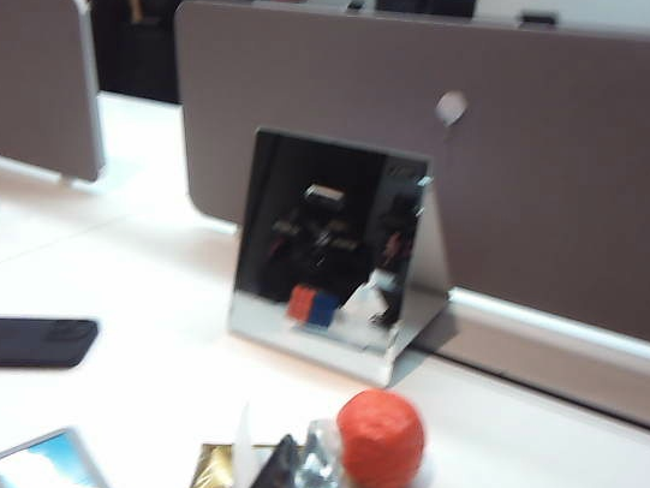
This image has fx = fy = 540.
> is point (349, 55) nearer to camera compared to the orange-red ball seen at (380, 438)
Nope
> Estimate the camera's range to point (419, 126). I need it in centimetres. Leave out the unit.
63.9
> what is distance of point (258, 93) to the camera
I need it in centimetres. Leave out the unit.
73.4
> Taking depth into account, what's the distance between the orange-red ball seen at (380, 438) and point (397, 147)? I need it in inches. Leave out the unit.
14.8
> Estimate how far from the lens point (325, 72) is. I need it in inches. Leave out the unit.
26.5
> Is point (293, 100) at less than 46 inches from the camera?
Yep
